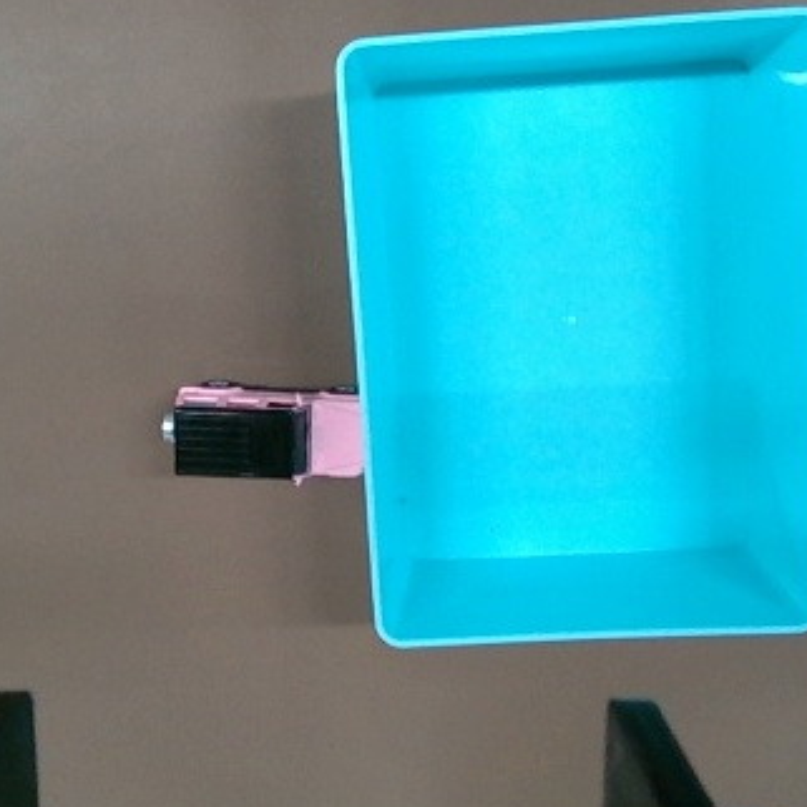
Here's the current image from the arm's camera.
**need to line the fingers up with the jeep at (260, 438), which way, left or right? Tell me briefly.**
It's left for the jeep at (260, 438).

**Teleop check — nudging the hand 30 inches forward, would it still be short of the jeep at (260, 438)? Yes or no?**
no

